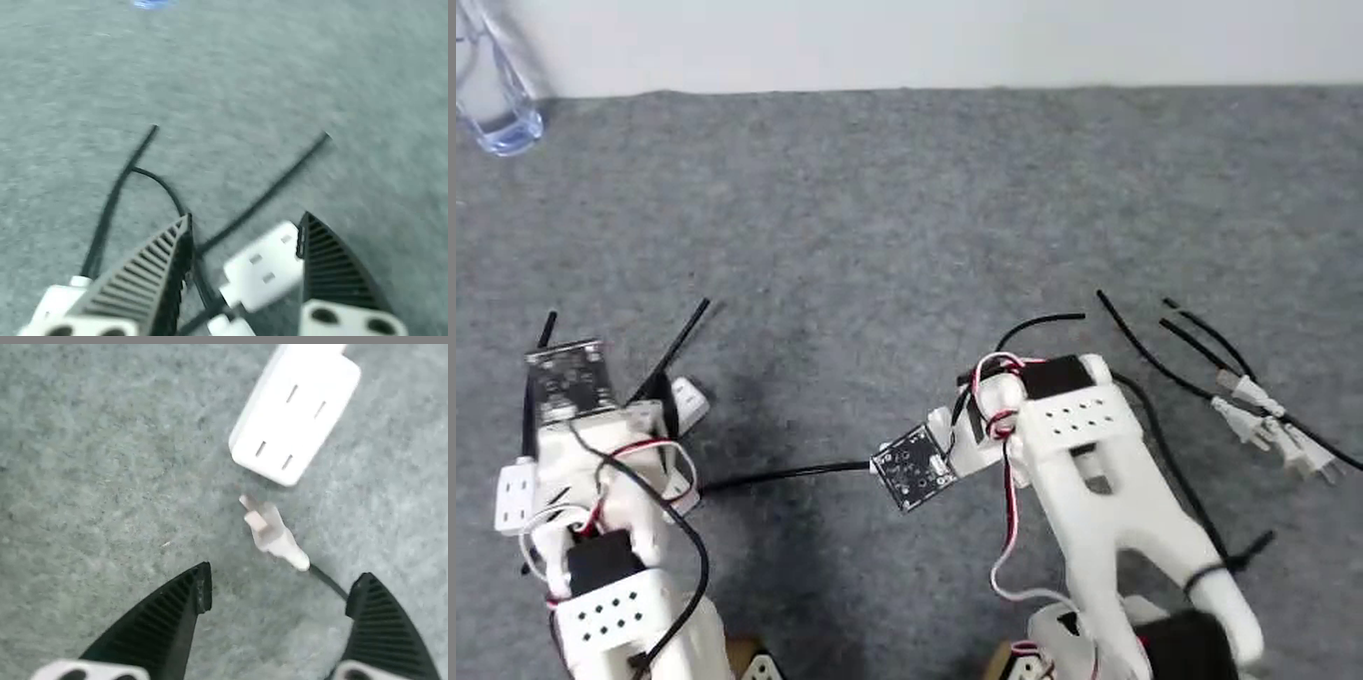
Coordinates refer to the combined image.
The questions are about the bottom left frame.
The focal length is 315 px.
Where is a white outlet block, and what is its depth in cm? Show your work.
Position in the image: (294, 414)
Endpoints: (255, 385), (333, 426)
Size in the image = sqrt((333 - 255)^2 + (426 - 385)^2) = 88 px
Actual size: about 3.3 cm
Depth = focal length * actual size / size in the image = 315 * 3.3 / 88 = 11.8 cm
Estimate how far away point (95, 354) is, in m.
0.113
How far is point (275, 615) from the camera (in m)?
0.192
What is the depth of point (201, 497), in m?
0.146
